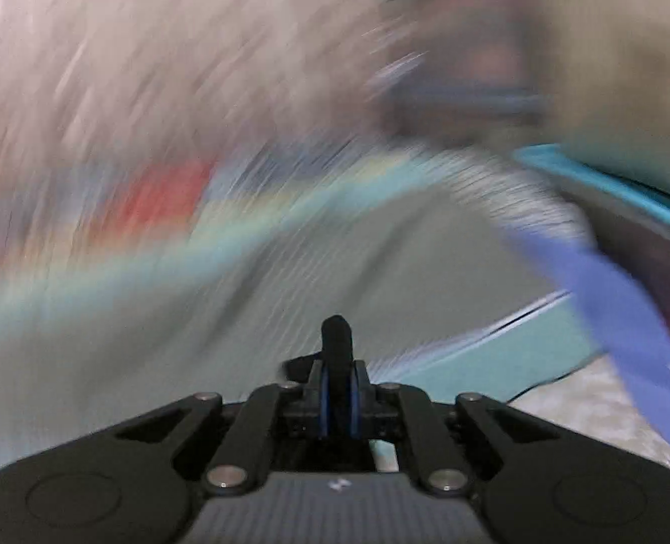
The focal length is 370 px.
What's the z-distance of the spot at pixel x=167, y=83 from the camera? 29.4 inches
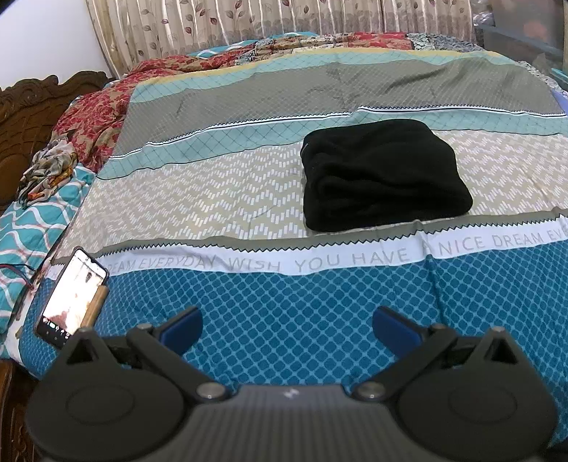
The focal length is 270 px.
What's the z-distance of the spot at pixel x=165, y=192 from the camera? 20.1 inches
